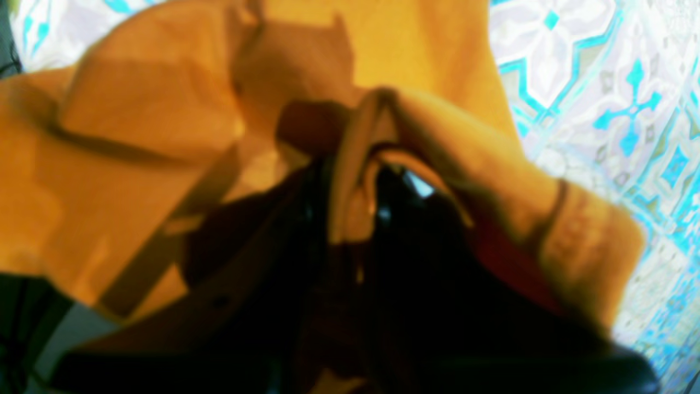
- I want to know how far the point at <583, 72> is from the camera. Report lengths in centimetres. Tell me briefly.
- I'd say 16.2 cm.
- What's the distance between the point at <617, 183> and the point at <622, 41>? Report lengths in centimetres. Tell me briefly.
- 9.1 cm
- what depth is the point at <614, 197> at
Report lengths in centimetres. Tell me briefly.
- It's about 20.6 cm away.
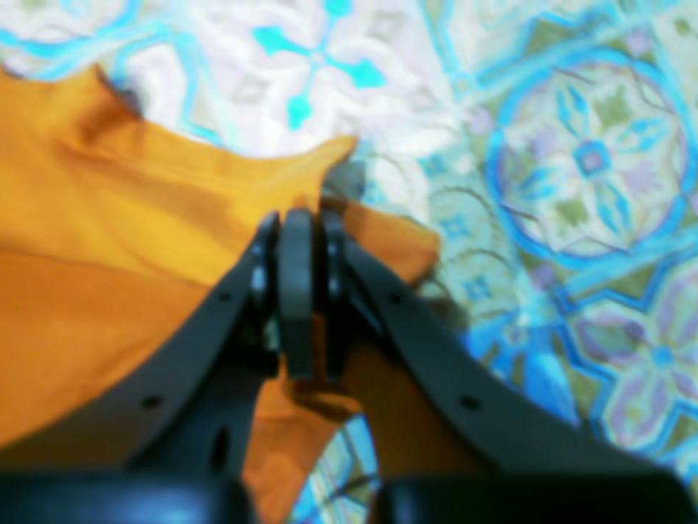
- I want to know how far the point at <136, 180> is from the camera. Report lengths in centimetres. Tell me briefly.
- I'd say 15.2 cm.
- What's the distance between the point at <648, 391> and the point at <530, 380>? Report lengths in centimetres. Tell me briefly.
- 5.1 cm
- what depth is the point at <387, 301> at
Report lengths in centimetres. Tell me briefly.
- It's about 8.5 cm away.
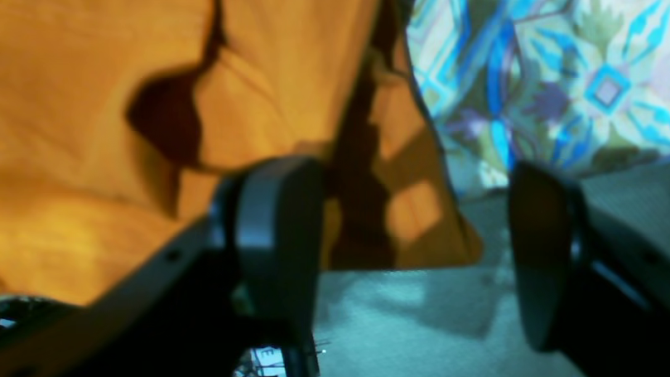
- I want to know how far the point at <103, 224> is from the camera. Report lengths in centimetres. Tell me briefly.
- I'd say 15.2 cm.
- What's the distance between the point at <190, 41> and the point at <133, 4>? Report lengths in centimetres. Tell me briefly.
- 2.2 cm
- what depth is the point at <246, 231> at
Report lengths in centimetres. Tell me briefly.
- It's about 8.4 cm away.
